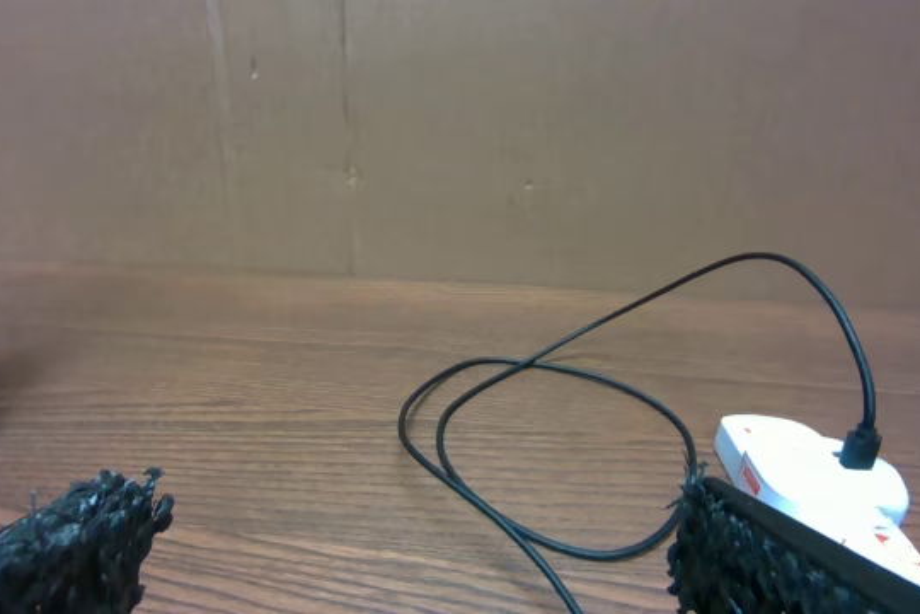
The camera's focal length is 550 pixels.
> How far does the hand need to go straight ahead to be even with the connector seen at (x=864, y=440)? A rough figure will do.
16cm from the fingertips.
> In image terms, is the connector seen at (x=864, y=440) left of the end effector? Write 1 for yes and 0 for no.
0
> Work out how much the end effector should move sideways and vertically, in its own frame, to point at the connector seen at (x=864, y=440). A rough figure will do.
Shift 23cm right and 11cm down.
